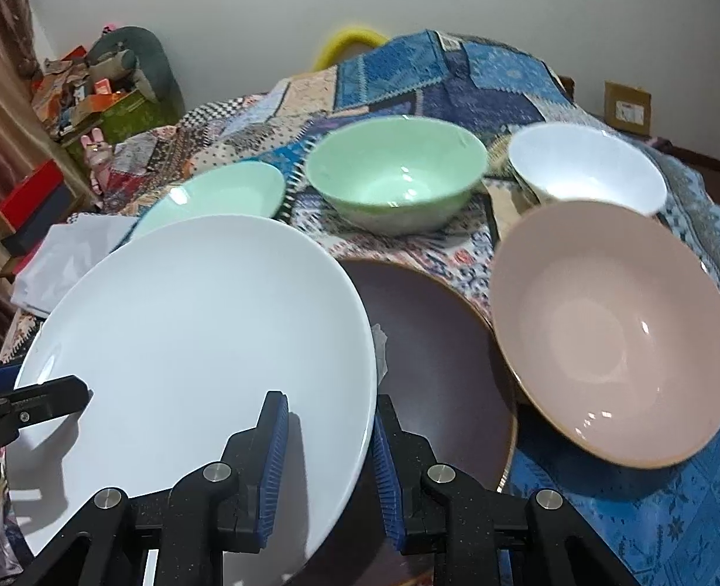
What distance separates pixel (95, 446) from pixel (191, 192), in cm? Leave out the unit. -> 33.6
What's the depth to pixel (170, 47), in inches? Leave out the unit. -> 50.5
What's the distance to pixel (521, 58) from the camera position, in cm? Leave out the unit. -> 60.3
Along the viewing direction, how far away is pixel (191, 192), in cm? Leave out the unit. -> 38.4
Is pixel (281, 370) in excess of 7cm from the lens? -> Yes
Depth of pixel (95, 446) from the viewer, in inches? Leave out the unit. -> 4.6
